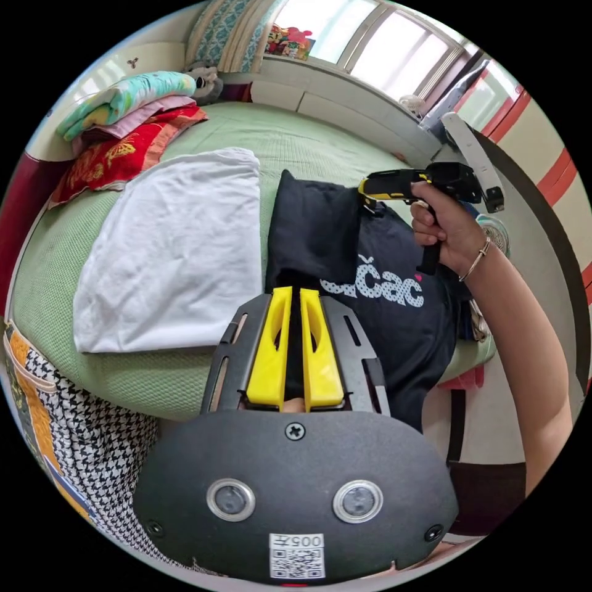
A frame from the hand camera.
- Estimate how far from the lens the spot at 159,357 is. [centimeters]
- 17.2 centimeters
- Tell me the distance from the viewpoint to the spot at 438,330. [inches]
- 12.7 inches
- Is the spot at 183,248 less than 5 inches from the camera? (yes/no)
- no
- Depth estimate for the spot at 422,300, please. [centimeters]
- 34.6 centimeters
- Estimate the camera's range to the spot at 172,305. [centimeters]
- 17.6 centimeters
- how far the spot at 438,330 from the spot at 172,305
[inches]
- 19.8 inches
